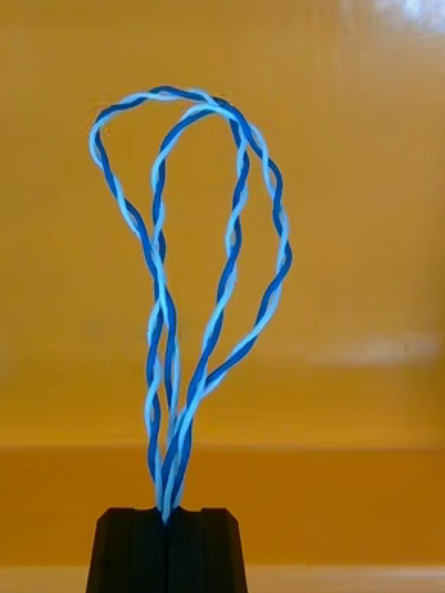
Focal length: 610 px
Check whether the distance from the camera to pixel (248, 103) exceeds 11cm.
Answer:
yes
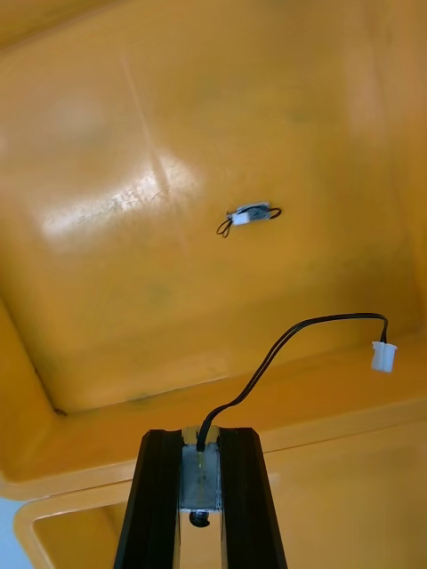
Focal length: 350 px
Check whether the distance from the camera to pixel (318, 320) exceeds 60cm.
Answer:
no
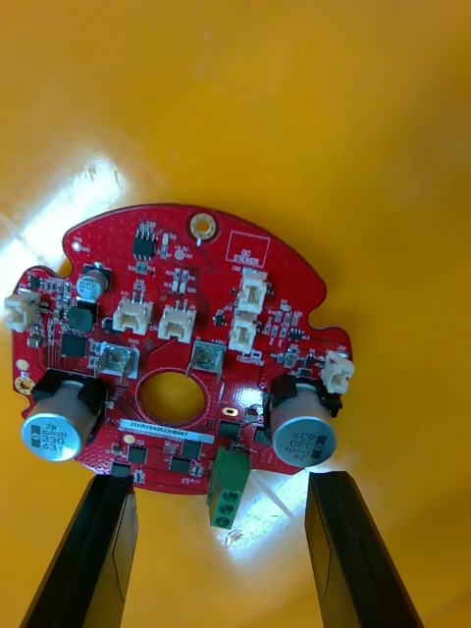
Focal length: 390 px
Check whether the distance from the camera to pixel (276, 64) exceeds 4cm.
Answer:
yes
